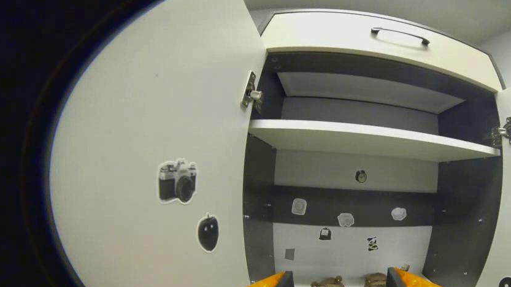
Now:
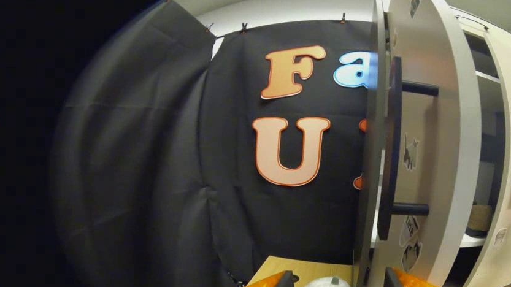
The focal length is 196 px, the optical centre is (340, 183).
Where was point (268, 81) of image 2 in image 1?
hidden
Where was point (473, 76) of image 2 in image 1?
moved
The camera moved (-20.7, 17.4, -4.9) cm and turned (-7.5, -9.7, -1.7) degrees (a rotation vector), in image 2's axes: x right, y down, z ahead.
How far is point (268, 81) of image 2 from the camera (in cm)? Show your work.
Match in image 1: hidden, so can't triangulate
Depth by eye ≈ 69.3 cm
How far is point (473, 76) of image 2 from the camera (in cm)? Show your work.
Match in image 1: it moved, so can't triangulate
Depth by eye ≈ 8.6 cm
